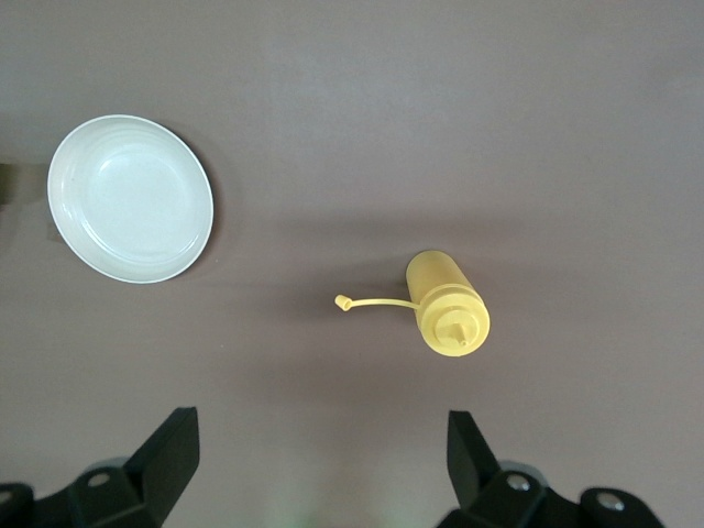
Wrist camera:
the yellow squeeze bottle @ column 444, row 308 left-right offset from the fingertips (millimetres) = right: 87
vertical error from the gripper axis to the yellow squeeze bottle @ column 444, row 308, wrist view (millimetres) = up: 3
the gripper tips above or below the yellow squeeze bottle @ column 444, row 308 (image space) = below
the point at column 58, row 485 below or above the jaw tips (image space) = below
